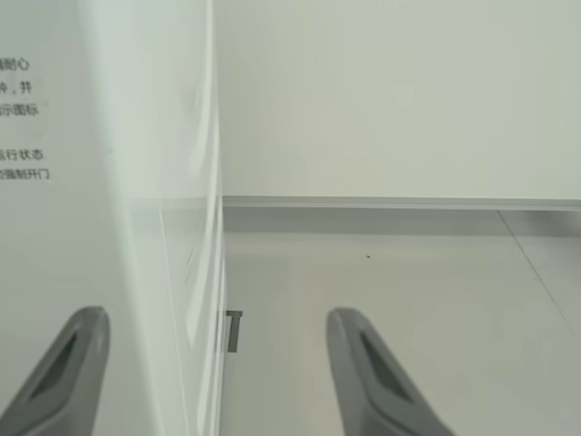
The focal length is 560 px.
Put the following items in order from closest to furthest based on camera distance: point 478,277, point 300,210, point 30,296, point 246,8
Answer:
point 30,296 → point 246,8 → point 478,277 → point 300,210

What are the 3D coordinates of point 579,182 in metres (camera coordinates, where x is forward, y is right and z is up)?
(0.890, 0.405, 0.045)

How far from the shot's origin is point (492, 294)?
82.3cm

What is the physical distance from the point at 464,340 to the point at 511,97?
32.8cm

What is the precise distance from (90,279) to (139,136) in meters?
0.051

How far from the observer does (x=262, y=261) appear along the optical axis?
34.67 inches

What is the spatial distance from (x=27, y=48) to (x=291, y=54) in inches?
25.66

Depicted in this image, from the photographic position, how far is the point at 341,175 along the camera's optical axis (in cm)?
86.1

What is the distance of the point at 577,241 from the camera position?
94.7 centimetres

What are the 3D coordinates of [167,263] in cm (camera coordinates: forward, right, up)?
(25.1, -5.6, -2.0)

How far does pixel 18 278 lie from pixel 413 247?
0.793 metres

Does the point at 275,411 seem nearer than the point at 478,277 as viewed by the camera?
Yes

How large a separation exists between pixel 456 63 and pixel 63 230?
709 mm

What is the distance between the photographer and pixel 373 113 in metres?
0.821

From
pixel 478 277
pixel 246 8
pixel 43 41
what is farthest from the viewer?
pixel 478 277

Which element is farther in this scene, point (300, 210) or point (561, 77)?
point (300, 210)

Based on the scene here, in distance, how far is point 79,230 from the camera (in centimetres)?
17.3

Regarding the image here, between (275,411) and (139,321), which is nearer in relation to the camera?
(139,321)

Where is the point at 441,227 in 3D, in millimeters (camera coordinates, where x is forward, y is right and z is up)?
(979, 242, -18)

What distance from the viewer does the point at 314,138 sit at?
2.733 ft

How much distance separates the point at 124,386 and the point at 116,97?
11.2 centimetres

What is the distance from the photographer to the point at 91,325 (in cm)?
9.5

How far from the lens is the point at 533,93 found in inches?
32.38
